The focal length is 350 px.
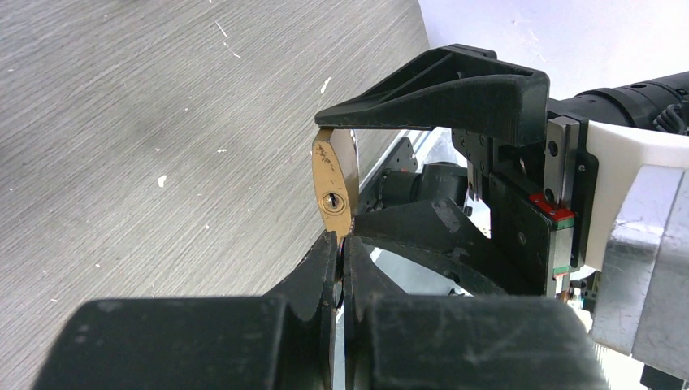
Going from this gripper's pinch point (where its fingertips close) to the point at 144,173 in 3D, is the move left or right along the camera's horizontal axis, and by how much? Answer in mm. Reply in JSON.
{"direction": "left", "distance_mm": 167}

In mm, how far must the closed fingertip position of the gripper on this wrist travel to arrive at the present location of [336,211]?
46

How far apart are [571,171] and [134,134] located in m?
0.305

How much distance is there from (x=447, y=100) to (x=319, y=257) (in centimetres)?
8.2

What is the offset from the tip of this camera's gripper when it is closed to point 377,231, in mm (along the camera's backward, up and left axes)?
(-64, -3, -23)

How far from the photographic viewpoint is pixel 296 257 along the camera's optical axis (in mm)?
445

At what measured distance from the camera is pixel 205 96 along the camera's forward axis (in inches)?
12.97

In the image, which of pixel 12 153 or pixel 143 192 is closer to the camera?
pixel 12 153

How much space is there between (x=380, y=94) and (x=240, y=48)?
0.724ft

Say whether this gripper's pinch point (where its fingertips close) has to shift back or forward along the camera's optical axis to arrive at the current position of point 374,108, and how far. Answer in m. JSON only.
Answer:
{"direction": "forward", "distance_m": 0.019}

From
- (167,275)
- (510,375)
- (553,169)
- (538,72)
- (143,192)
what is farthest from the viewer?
(167,275)

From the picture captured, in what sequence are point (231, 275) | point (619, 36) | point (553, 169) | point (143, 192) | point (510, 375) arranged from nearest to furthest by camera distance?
point (510, 375) → point (553, 169) → point (143, 192) → point (231, 275) → point (619, 36)

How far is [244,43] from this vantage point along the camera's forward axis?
1.163ft

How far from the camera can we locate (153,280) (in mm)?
312

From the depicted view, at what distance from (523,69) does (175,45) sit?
11.54 inches

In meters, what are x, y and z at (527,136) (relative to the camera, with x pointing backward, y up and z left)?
(-0.115, 0.020, -0.060)

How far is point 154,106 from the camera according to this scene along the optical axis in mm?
297

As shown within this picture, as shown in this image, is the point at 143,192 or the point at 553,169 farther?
the point at 143,192

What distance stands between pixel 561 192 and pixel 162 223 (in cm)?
30.6

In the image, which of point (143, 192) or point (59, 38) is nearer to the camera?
point (59, 38)

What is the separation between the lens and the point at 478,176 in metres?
0.200

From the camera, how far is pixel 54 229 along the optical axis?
0.254 metres

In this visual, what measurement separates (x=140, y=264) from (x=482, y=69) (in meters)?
0.303

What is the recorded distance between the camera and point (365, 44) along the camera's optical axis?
0.499m

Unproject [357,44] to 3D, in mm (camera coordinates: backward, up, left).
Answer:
(-487, 211, -17)

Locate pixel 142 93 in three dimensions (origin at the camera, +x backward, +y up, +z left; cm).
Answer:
(-28.8, 8.4, 16.7)

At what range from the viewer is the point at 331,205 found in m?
0.193
